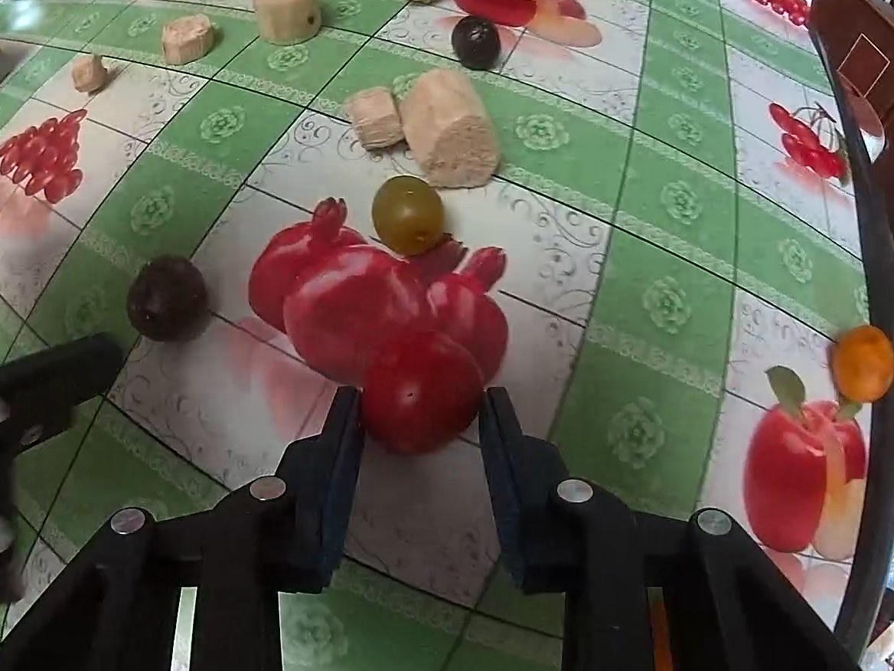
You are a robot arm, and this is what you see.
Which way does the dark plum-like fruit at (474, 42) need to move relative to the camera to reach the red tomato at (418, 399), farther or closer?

closer

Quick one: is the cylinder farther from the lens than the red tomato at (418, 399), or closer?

farther

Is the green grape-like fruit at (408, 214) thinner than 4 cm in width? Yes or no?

yes

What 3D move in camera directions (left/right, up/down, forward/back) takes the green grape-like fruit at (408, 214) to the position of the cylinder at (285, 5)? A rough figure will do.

6 cm to the left; 11 cm up; 5 cm forward

